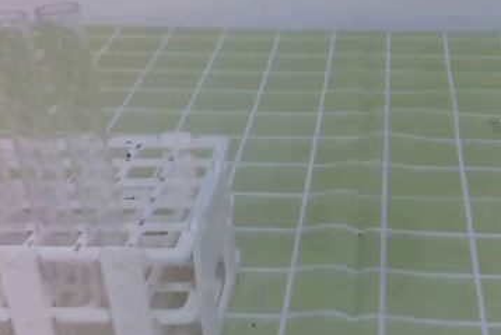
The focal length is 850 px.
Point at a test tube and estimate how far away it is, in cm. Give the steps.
Position in the image: (18, 97)
Opposite edges: (11, 134), (51, 123)
Apparent size = √((51 - 11)² + (134 - 123)²) = 41 px
Actual size ≈ 1.5 cm
Distance = focal length × actual size / apparent size = 850 × 1.5 / 41 = 31.1 cm
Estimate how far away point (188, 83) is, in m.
0.653
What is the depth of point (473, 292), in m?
0.416
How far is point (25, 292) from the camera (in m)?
0.330
